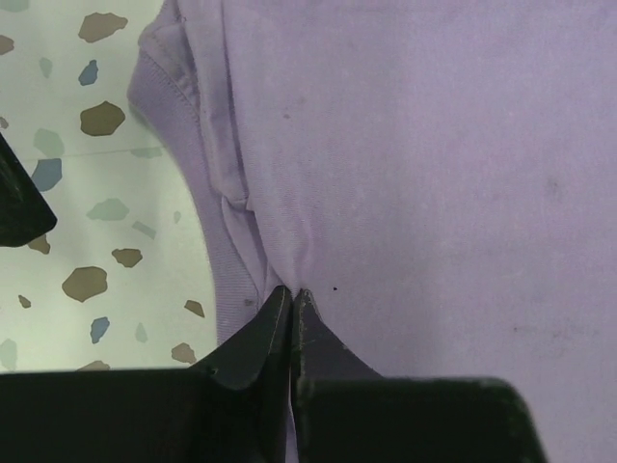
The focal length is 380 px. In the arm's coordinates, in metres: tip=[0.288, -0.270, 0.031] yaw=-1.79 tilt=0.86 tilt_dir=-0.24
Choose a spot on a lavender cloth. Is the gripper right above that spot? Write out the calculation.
Lavender cloth: pixel (403, 159)
Spot straight below the gripper: (294, 293)
Offset right in the picture ≈ 0.044 m
Offset up in the picture ≈ 0.055 m
Picture right, in the arm's axes = (cos(yaw), sin(yaw)) = (cos(-1.79), sin(-1.79)) = (-0.217, -0.976)
Picture up, in the arm's axes = (-sin(yaw), cos(yaw)) = (0.976, -0.217)
Move = offset right · picture right + offset up · picture up = 0.044 · (-0.217, -0.976) + 0.055 · (0.976, -0.217) = (0.044, -0.055) m
Target = tip + move = (0.288, -0.270) + (0.044, -0.055) = (0.332, -0.325) m
Distance to move = √(0.044² + (-0.055)²) = 0.070 m
Lined up (within 0.02 m)? 0.070 ≥ 0.02, so no
